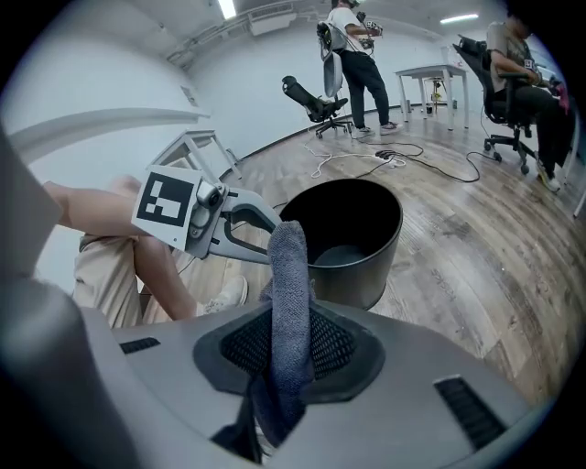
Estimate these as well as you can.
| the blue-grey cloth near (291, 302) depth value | 85mm |
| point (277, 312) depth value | 83mm |
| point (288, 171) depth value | 1260mm |
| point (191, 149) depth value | 962mm |
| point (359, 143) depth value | 1165mm |
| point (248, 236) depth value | 749mm |
